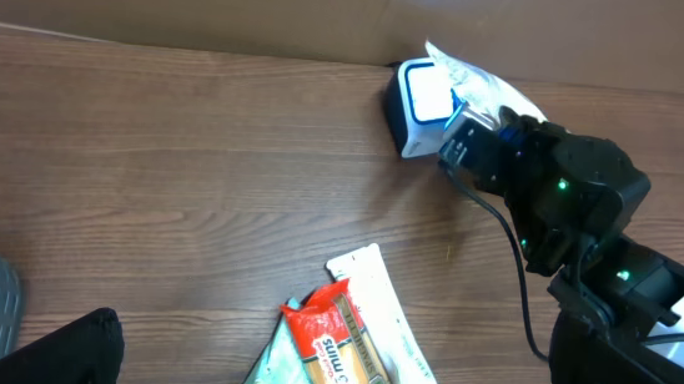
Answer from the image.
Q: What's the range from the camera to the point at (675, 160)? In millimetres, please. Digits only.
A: 749
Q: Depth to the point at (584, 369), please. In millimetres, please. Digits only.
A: 83
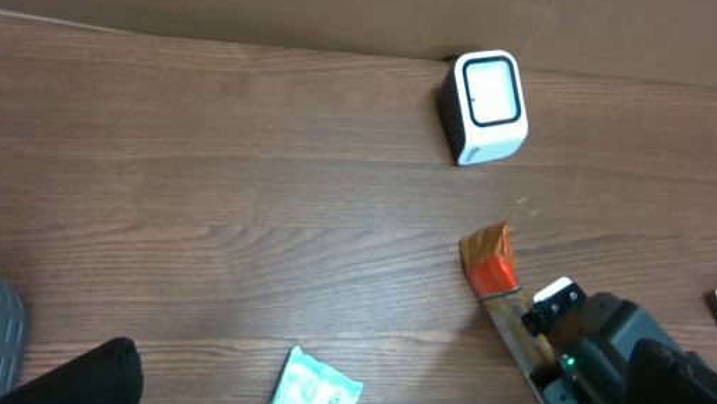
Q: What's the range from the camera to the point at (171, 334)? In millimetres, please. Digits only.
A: 482
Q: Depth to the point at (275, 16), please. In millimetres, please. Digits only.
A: 584
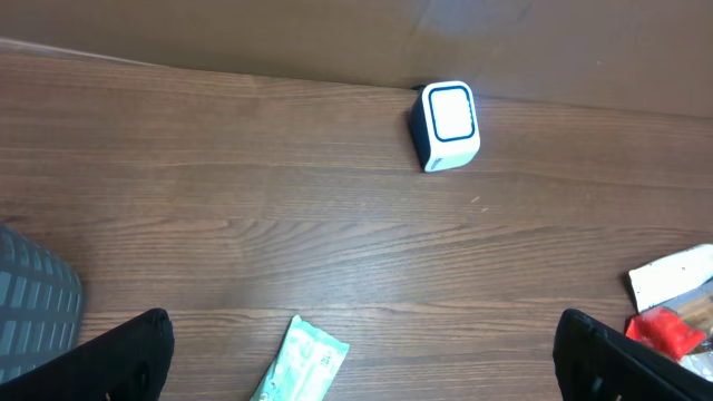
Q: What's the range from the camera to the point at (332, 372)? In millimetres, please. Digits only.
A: 466
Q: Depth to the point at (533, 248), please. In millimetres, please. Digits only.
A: 603
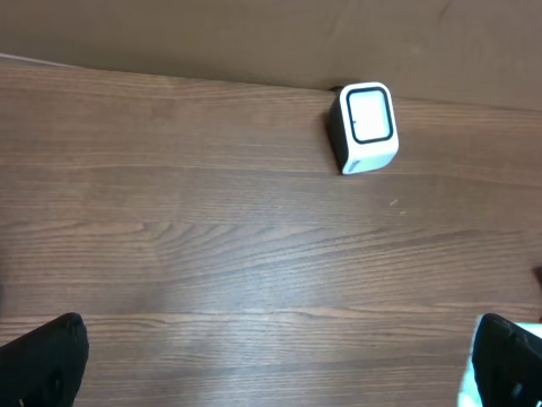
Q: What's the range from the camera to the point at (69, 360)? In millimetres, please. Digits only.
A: 84
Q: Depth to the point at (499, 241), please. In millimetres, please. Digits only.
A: 623
